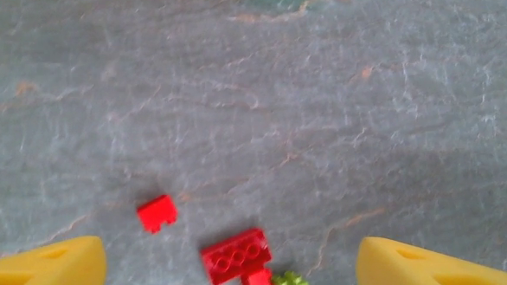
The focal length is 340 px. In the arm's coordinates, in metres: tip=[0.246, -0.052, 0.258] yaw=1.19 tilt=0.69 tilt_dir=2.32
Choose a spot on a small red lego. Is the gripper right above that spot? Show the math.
Small red lego: at (159, 211)
Going straight down, the gripper lands at: (151, 205)
Error right in the picture ≈ 0.008 m
Error up in the picture ≈ -0.006 m
Picture right, in the arm's axes = (cos(yaw), sin(yaw)) = (cos(1.19), sin(1.19)) = (0.372, 0.928)
Picture up, in the arm's axes = (-sin(yaw), cos(yaw)) = (-0.928, 0.372)
Move = error right · picture right + error up · picture up = 0.008 · (0.372, 0.928) + (-0.006) · (-0.928, 0.372) = (0.009, 0.005) m
Target = tip + move = (0.246, -0.052) + (0.009, 0.005) = (0.255, -0.047) m
Distance to move = √(0.009² + 0.005²) = 0.010 m
Lined up (within 0.02 m)? 0.010 < 0.02, so yes
